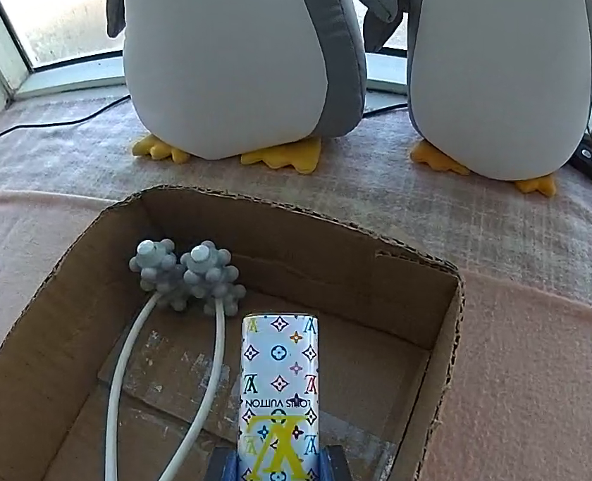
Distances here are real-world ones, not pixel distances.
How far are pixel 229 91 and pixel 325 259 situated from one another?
0.466ft

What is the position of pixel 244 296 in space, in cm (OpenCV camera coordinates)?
(-2.5, 2.8, 21.5)

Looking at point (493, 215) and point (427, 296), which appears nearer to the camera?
point (427, 296)

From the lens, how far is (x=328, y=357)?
0.651 ft

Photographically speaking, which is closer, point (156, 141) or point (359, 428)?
point (359, 428)

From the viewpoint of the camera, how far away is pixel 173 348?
0.208 metres

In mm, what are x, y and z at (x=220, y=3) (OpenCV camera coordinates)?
(-41, -145, 230)

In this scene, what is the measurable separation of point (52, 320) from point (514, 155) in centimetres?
27.7

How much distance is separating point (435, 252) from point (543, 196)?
0.106 meters

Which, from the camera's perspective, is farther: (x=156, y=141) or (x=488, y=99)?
(x=156, y=141)

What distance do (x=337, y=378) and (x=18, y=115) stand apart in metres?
0.506

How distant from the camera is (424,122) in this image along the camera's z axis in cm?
27.3

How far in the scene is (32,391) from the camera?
0.552 ft

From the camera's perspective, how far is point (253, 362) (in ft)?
0.398

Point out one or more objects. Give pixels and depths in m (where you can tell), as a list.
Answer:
- box (444, 338)
- white lighter (280, 394): 0.116 m

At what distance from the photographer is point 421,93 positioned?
0.260 metres

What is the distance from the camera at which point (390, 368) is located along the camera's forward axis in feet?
0.626

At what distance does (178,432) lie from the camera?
0.593 feet
